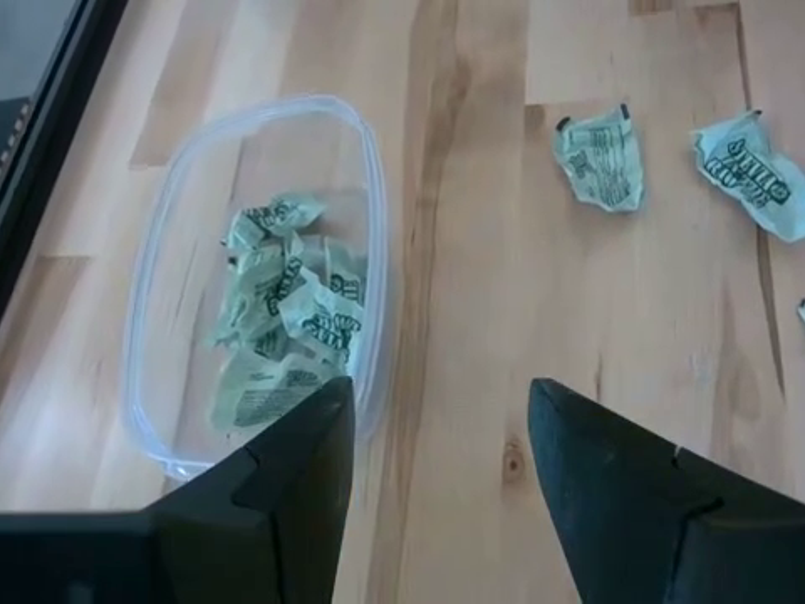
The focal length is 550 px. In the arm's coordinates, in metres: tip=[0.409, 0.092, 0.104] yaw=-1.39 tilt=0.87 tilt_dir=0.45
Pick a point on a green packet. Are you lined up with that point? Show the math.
Green packet: at (748, 170)
Going straight down, the gripper lands at: (503, 480)
Gap right in the image ≈ 0.100 m
Gap up in the image ≈ 0.100 m
Image right, in the arm's axes = (cos(yaw), sin(yaw)) = (cos(-1.39), sin(-1.39)) = (0.180, -0.984)
Image up, in the arm's axes = (-sin(yaw), cos(yaw)) = (0.984, 0.180)
Move = gap right × image right + gap up × image up = 0.100 × (0.180, -0.984) + 0.100 × (0.984, 0.180) = (0.116, -0.080) m
New position = tip + move = (0.409, 0.092) + (0.116, -0.080) = (0.525, 0.012) m
Length of the move = √(0.116² + (-0.080)²) = 0.141 m
Lined up (within 0.02 m)? 0.141 ≥ 0.02, so no
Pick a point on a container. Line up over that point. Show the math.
Container: at (294, 145)
Going straight down, the gripper lands at: (503, 480)
Gap right in the image ≈ -0.087 m
Gap up in the image ≈ 0.165 m
Image right, in the arm's axes = (cos(yaw), sin(yaw)) = (cos(-1.39), sin(-1.39)) = (0.180, -0.984)
Image up, in the arm's axes = (-sin(yaw), cos(yaw)) = (0.984, 0.180)
Move = gap right × image right + gap up × image up = -0.087 × (0.180, -0.984) + 0.165 × (0.984, 0.180) = (0.147, 0.115) m
New position = tip + move = (0.409, 0.092) + (0.147, 0.115) = (0.556, 0.207) m
Length of the move = √(0.147² + 0.115²) = 0.187 m
Already lined up (within 0.02 m)? 0.187 ≥ 0.02, so no
